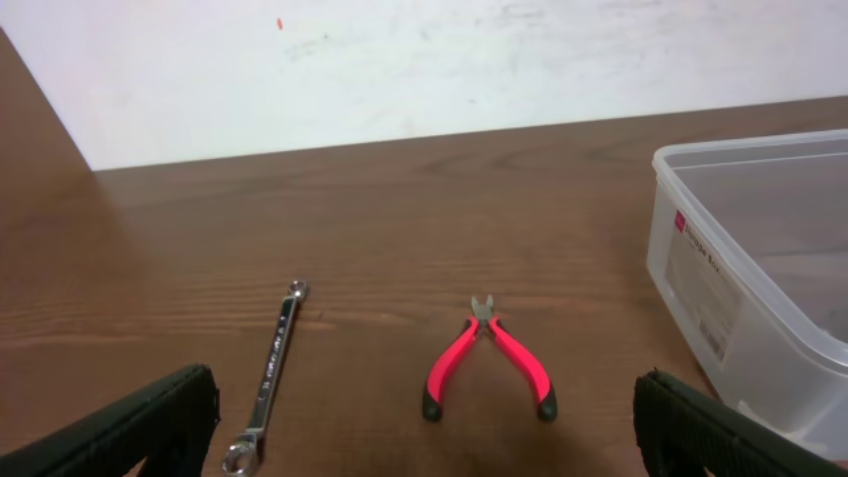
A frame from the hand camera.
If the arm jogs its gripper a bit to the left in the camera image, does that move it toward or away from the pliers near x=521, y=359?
Away from.
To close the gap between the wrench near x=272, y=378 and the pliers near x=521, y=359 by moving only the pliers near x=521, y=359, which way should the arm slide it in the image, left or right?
Left.
